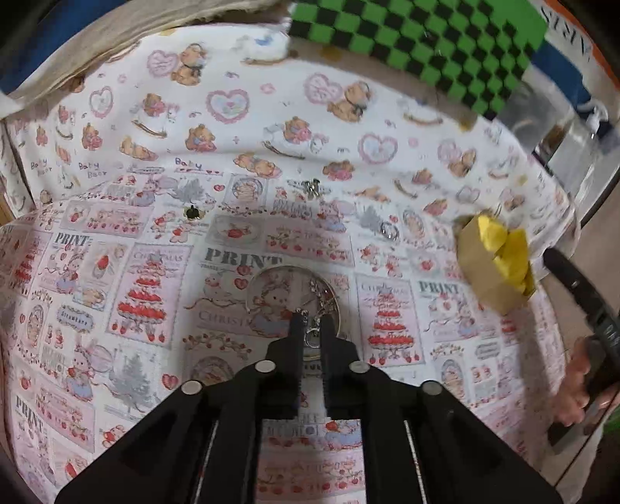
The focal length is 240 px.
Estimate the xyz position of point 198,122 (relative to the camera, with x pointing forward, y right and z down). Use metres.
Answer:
(0.162, -0.093, -0.116)

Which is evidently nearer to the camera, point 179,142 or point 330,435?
point 330,435

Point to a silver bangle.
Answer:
(271, 276)

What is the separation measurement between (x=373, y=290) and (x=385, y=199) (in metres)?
0.119

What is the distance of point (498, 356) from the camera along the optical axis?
0.168 m

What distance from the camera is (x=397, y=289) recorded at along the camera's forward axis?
0.186 m

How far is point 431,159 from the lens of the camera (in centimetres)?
19.4

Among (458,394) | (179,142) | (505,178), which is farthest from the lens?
(505,178)

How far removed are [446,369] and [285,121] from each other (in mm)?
238

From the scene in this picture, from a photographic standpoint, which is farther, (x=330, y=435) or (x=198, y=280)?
(x=198, y=280)

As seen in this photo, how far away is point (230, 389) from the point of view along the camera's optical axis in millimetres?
65

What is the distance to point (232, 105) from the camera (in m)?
0.154

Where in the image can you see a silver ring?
(389,231)

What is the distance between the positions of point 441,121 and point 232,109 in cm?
17.8

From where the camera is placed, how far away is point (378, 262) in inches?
7.75

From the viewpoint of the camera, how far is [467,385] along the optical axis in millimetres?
146

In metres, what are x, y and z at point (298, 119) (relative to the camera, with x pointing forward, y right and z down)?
(0.168, -0.008, -0.112)

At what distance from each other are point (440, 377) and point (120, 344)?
0.228 m

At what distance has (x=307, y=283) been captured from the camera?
0.165 m

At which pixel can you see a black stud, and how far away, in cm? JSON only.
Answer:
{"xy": [191, 212], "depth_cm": 17.5}
